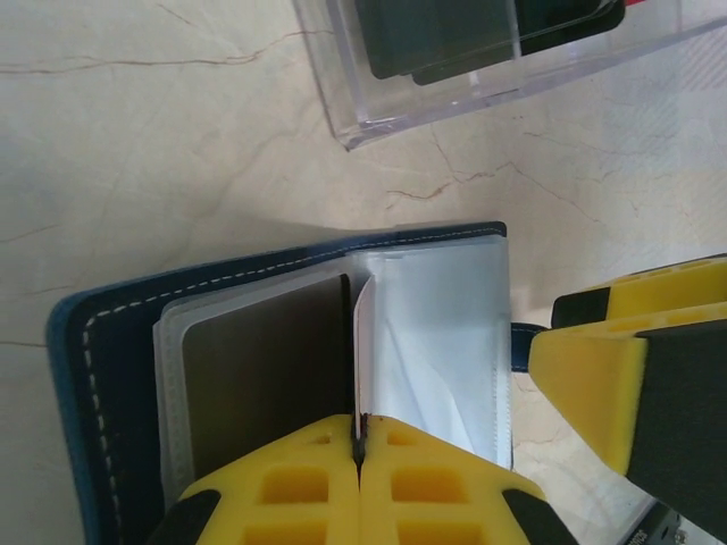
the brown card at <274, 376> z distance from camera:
10.8cm
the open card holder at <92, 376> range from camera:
8.1cm
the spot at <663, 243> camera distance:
31.1cm
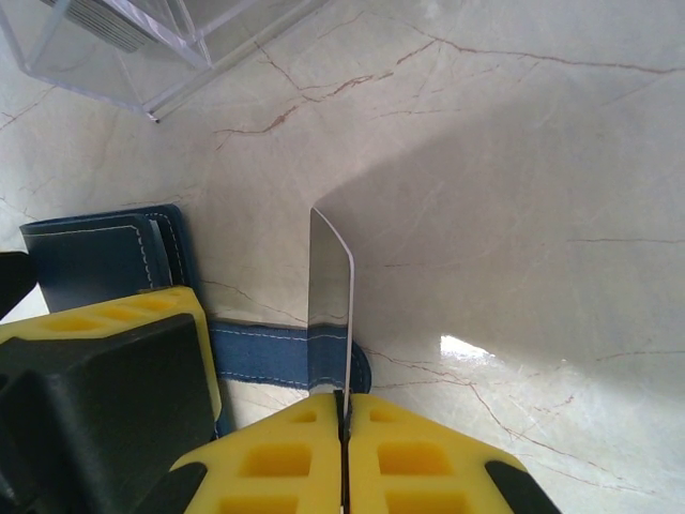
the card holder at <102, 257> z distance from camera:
14.2cm
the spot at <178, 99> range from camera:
13.0cm
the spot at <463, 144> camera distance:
9.8cm
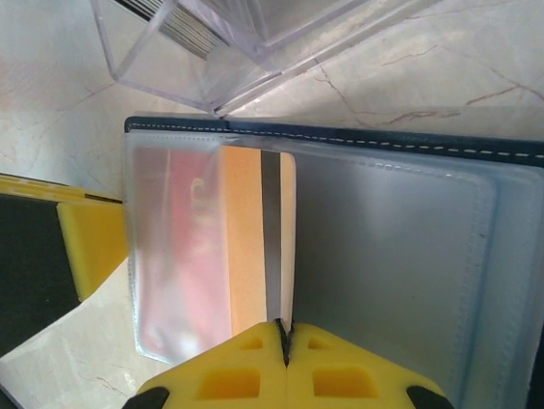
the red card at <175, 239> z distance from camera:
14.0cm
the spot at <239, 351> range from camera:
7.6cm
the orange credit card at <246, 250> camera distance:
12.1cm
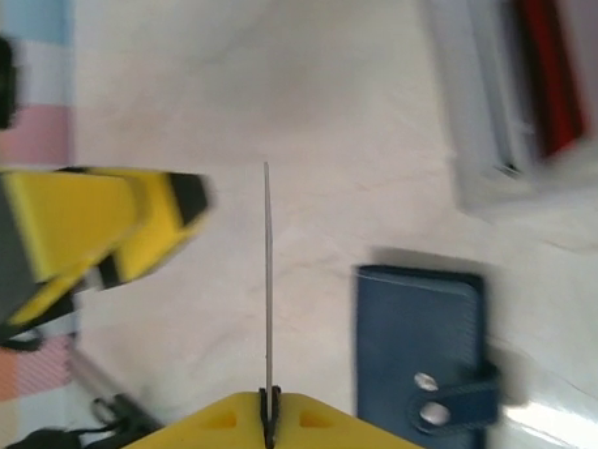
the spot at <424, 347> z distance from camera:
25.8cm
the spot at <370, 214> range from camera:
30.2cm
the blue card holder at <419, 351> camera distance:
26.1cm
